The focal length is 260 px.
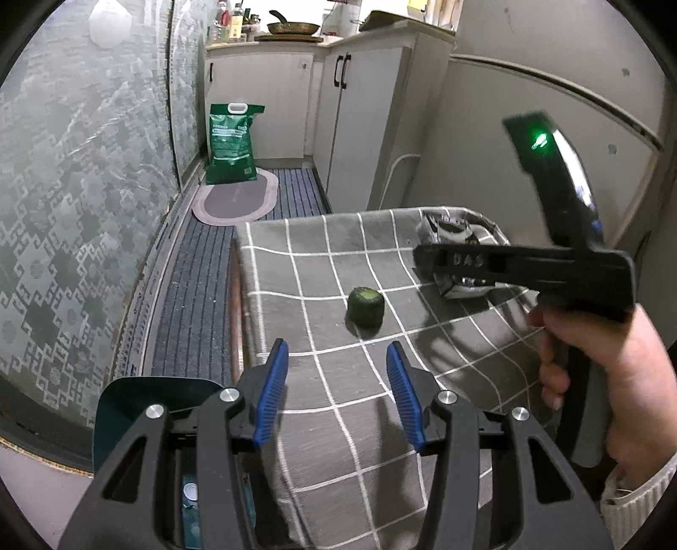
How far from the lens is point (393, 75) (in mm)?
400

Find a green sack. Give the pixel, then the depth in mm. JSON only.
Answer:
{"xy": [232, 143], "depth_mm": 1061}

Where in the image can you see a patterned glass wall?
[76,190]

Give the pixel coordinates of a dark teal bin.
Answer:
(127, 402)

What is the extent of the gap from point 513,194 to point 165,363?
79.3 cm

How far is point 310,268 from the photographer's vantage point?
0.657 feet

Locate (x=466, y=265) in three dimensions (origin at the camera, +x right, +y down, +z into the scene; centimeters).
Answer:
(7.4, -0.8, 13.4)

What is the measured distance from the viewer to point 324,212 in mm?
1086

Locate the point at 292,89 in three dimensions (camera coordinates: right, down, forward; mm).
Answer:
(-218, -941, 1021)

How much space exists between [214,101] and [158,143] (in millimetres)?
582

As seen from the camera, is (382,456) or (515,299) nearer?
(382,456)

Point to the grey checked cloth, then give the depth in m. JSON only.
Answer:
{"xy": [304, 270], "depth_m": 0.196}

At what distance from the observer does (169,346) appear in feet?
1.88

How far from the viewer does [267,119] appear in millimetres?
1116

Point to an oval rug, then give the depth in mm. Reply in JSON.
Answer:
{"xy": [237, 199], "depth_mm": 1082}

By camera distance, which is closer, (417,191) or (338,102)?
(417,191)

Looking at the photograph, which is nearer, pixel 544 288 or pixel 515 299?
pixel 544 288

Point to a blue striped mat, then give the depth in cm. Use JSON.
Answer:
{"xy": [199, 270], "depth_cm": 76.7}

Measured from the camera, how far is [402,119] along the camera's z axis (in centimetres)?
45.3

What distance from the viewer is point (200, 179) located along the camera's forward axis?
1.09 meters

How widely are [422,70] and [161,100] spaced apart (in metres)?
0.77

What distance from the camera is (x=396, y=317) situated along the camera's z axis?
0.617ft

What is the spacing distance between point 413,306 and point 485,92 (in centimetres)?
35.1
